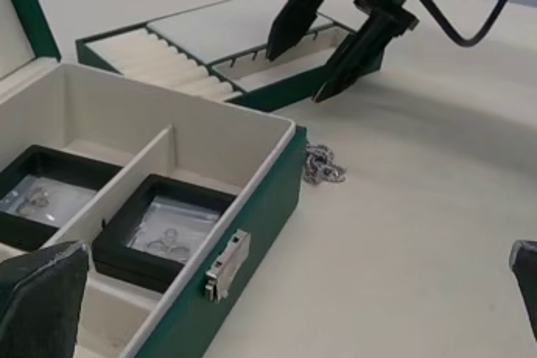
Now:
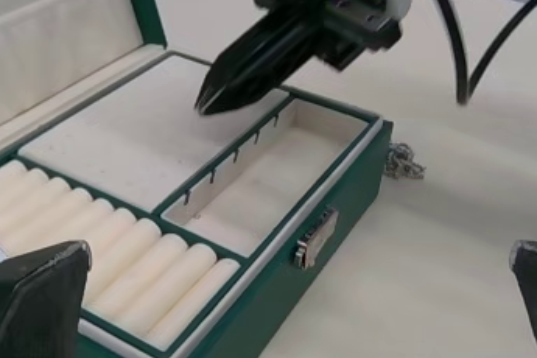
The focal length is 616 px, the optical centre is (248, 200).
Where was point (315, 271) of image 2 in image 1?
[230, 301]
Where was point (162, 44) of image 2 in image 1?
[55, 56]
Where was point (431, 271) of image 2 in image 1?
[357, 283]
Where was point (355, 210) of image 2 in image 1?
[272, 227]
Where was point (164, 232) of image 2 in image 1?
hidden
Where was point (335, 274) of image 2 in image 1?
[256, 296]
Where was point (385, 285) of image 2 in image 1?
[309, 303]
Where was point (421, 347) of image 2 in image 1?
out of view
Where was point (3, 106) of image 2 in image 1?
out of view
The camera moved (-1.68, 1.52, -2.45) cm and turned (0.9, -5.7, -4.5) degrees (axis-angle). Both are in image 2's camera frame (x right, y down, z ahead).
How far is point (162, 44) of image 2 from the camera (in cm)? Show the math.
Match in image 1: (55, 56)
Lens distortion: small
Without the rotation = (55, 56) rotated by (-0.9, 5.7, 4.5) degrees = (132, 58)
Parallax in x = 132 - 162 = -30 px
Pixels from centre = 132 - 248 = -116 px
Depth = (focal length · move right - pixels from centre · move ahead) / parallax = (616 · (-1.68) - (-116) · (-2.45)) / (-30) = (-1034.88 - 284.2) / (-30) = -1319.08 / (-30) = 44.0 cm
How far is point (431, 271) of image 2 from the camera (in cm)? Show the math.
Match in image 1: (357, 283)
Lens distortion: small
Without the rotation = (357, 283) rotated by (-0.9, 5.7, 4.5) degrees = (414, 306)
Parallax in y = 306 - 271 = 35 px
Pixels from centre = 306 - 200 = 106 px
Depth = (focal length · move down - pixels from centre · move ahead) / parallax = (616 · 1.52 - 106 · (-2.45)) / 35 = (936.32 - (-259.7)) / 35 = 1196.02 / 35 = 34.2 cm
